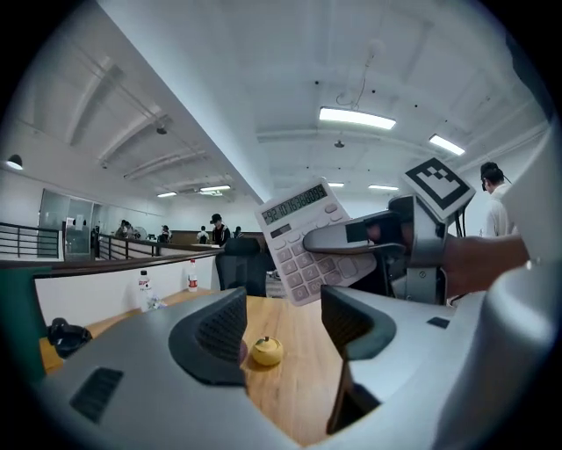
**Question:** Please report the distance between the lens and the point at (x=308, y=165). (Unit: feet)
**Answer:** I'd say 12.5 ft.

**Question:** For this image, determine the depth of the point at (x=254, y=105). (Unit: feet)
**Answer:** Roughly 6.4 ft.

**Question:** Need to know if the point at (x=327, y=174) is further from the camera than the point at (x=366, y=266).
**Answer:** yes

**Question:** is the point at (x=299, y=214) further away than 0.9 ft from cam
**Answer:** no

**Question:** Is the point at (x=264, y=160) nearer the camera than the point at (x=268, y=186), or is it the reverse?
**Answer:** Closer: the point at (x=264, y=160)

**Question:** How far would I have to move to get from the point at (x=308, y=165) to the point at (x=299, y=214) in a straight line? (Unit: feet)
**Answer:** approx 13.5 ft

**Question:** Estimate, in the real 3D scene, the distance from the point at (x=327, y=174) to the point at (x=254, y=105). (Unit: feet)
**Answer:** About 10.3 ft, straight-line.

